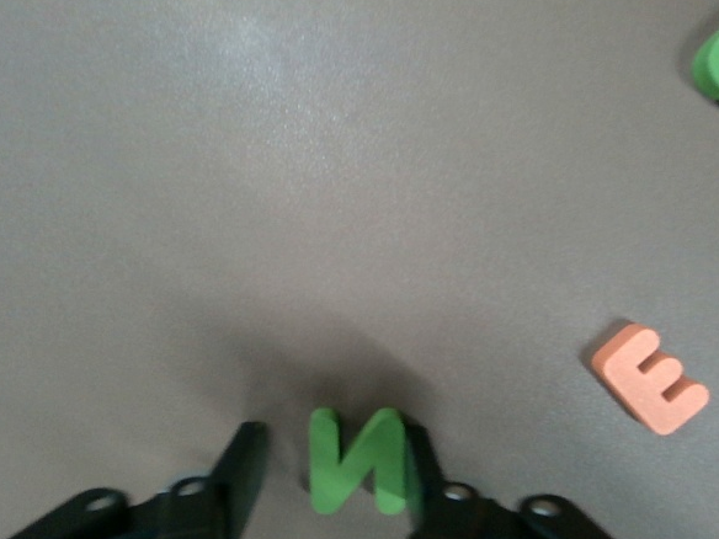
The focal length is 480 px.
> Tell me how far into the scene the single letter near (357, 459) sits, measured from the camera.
Maybe 15 centimetres.
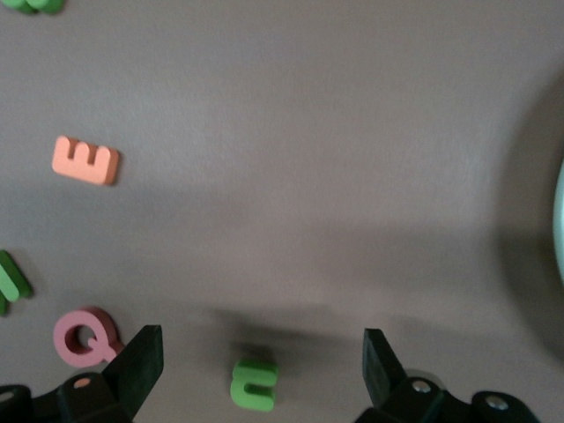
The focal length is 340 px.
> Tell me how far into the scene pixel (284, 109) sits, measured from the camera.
Maybe 18 centimetres.
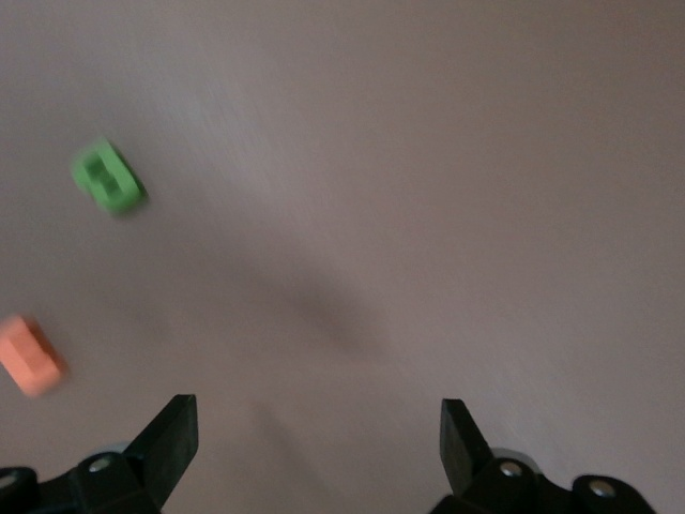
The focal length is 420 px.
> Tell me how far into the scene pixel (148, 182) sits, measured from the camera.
Maybe 21 centimetres.
